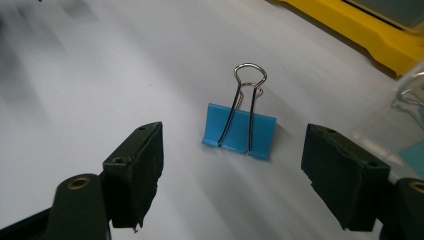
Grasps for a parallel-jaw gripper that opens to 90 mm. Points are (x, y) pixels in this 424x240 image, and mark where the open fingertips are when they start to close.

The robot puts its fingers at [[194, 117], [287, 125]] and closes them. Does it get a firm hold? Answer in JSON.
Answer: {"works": true}

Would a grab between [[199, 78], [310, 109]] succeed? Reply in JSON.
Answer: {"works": false, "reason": "misses"}

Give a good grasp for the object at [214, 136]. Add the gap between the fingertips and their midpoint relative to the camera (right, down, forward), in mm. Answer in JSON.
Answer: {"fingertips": [[198, 113], [288, 139]], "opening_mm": 61, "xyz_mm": [19, 4, 142]}

